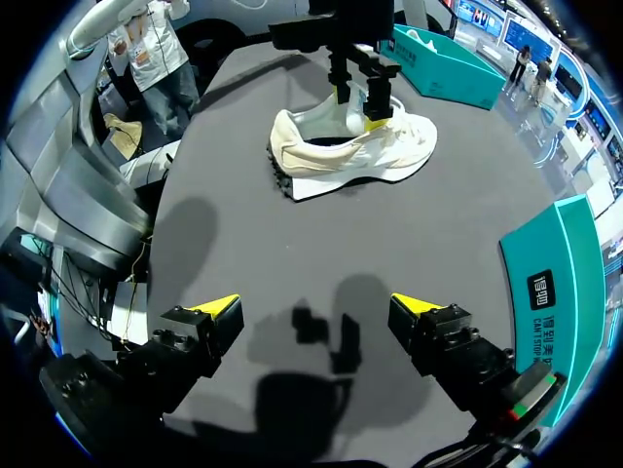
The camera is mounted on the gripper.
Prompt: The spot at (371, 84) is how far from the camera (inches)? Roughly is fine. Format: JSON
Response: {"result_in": 6}

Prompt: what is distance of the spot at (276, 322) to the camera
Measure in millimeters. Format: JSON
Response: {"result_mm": 233}

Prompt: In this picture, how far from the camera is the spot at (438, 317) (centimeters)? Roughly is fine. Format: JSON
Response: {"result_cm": 7}

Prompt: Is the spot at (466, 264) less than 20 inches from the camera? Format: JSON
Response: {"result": true}

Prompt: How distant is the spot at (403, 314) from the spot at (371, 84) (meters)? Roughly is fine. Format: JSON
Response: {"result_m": 0.19}

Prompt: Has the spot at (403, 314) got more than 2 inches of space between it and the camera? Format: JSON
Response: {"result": true}

